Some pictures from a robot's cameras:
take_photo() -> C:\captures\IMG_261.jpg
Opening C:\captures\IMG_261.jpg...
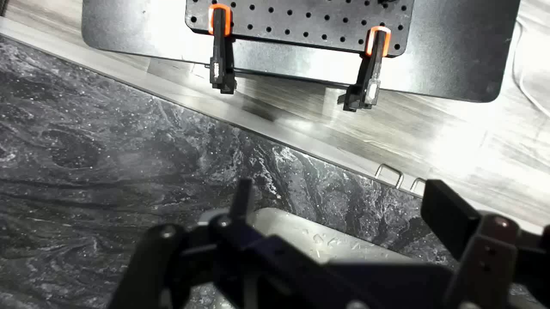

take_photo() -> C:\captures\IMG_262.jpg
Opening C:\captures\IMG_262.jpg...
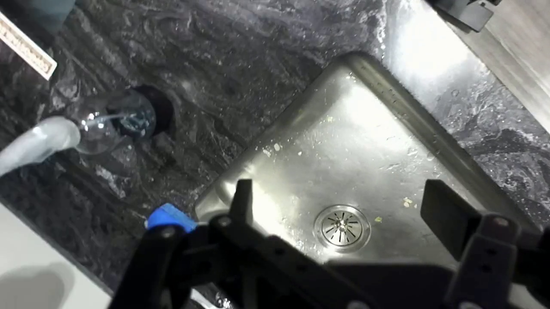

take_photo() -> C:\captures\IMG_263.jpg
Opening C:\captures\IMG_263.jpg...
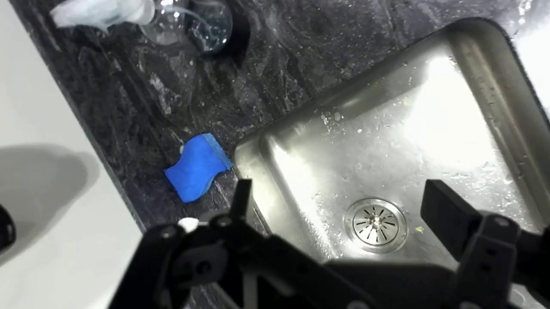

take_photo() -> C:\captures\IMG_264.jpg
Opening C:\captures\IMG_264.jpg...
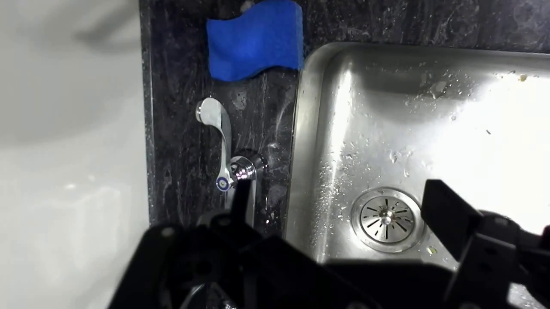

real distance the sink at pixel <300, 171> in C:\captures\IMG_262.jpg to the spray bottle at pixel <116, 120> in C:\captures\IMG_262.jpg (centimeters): 25.7
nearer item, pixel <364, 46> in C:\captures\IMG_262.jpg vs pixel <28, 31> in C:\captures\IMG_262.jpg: pixel <364, 46> in C:\captures\IMG_262.jpg
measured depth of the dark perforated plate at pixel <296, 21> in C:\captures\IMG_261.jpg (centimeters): 34.3
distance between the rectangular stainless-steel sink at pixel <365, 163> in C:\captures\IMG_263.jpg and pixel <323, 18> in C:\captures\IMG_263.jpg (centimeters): 27.2
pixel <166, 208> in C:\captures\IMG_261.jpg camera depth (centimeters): 43.8
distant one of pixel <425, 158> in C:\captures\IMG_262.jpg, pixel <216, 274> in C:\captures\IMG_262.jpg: pixel <425, 158> in C:\captures\IMG_262.jpg
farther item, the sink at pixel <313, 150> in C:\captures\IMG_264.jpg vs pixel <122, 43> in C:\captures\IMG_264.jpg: sink at pixel <313, 150> in C:\captures\IMG_264.jpg
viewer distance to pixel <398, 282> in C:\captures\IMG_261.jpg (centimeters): 8.8
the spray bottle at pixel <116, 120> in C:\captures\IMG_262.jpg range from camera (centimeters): 41.3
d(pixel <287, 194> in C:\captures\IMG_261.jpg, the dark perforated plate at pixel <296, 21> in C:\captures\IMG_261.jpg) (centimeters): 22.4
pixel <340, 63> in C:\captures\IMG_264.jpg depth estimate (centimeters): 45.8
